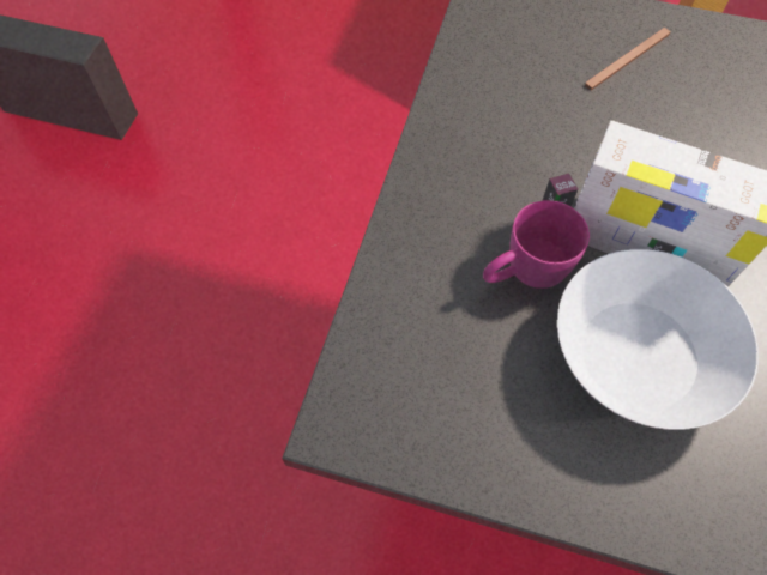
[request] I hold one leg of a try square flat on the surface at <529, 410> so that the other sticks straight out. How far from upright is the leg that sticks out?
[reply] ~0°
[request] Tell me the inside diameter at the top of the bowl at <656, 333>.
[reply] ~177 millimeters
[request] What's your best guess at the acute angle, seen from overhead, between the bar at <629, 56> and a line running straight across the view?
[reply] ~40°
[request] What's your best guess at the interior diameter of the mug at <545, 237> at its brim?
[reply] ~71 millimeters
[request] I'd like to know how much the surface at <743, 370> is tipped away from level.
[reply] ~62°
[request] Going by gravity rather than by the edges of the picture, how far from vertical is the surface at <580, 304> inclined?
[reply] ~38°
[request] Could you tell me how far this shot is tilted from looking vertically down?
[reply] ~28°
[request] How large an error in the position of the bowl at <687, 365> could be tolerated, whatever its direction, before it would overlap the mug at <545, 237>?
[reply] ~9 millimeters
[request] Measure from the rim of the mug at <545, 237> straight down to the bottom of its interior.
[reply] ~59 millimeters
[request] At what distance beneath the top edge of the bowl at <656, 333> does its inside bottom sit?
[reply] ~49 millimeters
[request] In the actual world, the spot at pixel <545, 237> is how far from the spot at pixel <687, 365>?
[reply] ~189 millimeters
